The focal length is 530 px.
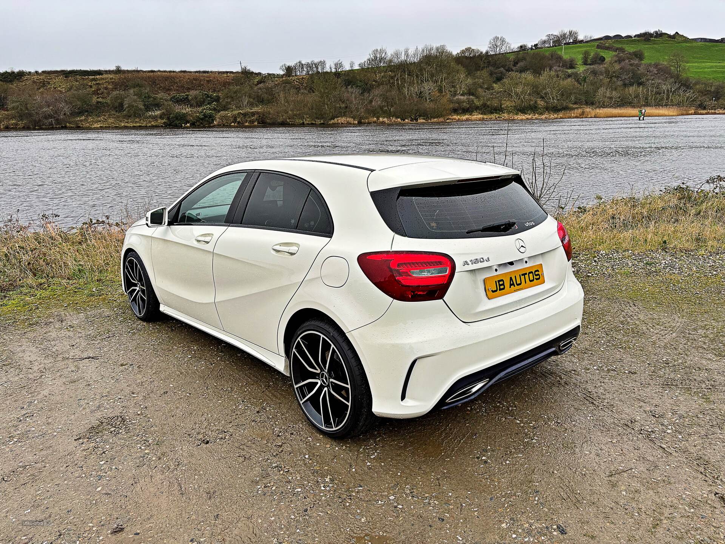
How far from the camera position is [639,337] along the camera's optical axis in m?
4.67

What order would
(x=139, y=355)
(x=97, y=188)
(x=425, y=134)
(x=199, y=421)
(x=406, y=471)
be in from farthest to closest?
(x=425, y=134), (x=97, y=188), (x=139, y=355), (x=199, y=421), (x=406, y=471)

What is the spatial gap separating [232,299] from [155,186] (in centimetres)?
1777

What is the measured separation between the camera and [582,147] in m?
30.9

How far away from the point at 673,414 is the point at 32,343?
206 inches

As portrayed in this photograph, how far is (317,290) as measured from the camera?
9.66 ft

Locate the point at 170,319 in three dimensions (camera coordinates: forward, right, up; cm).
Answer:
(535, -194, -48)

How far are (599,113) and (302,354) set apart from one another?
258 feet

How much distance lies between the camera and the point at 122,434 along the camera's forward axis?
3.30 m

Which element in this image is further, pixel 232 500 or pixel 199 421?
pixel 199 421

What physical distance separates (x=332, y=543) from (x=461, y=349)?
1094mm

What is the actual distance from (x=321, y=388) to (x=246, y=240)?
1.12 m

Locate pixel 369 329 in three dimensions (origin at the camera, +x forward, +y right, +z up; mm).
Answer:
(2705, 34, -295)

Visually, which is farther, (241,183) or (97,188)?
(97,188)

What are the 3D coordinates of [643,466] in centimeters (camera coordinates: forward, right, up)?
(286, 152, -105)

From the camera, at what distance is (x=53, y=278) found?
7090mm

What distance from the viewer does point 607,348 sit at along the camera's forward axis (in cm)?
445

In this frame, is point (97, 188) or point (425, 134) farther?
point (425, 134)

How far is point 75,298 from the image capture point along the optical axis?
6223 mm

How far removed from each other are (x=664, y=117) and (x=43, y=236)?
253 ft

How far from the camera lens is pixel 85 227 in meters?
10.7

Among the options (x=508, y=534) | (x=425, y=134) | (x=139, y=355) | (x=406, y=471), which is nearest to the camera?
(x=508, y=534)

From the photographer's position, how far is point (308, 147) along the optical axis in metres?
34.1
